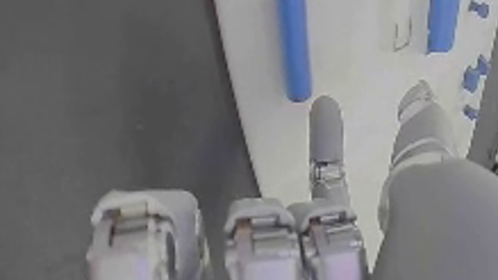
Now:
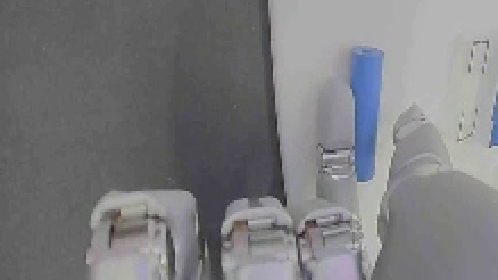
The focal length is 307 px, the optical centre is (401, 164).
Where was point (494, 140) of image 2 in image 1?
[431, 46]
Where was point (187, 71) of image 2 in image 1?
[140, 33]
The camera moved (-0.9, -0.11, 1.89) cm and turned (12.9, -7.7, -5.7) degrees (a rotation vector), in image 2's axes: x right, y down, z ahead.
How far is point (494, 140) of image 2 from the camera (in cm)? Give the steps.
Match in image 1: (431, 46)
Lens distortion: too large to triangulate
Estimated depth ~ 23.0 cm
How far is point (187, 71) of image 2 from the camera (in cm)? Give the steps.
Match in image 1: (140, 33)
Lens distortion: too large to triangulate
Estimated depth ~ 9.1 cm
